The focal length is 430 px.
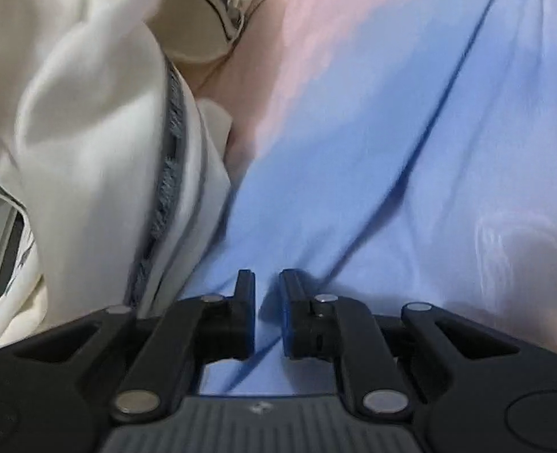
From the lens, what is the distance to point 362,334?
8.1cm

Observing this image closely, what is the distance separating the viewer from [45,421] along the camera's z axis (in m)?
0.05

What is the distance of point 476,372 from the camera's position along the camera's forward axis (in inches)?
2.42

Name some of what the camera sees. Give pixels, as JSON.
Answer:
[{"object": "pastel patchwork quilt", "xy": [456, 82]}]

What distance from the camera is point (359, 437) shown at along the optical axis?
0.05 meters

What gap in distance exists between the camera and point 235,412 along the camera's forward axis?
0.193 ft

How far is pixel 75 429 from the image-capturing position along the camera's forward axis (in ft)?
0.16

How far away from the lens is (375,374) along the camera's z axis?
66 millimetres

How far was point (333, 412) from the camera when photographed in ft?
0.19
